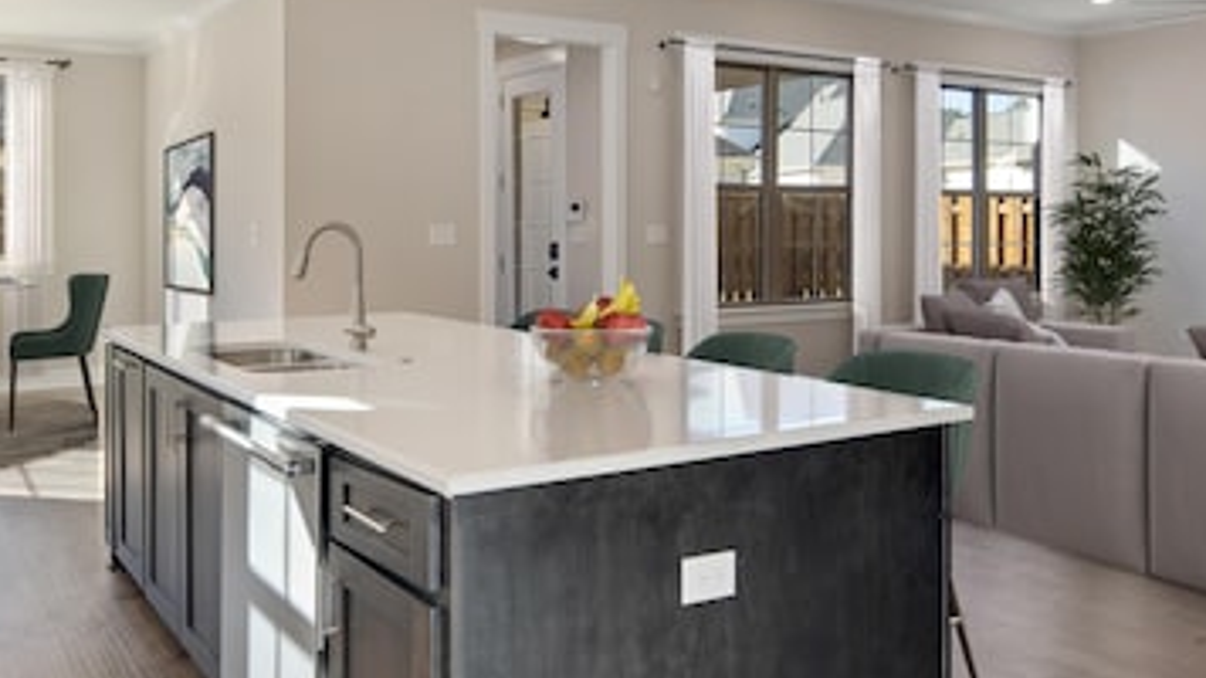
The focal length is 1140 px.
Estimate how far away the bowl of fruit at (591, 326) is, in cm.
262.5
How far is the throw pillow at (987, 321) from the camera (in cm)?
484.2
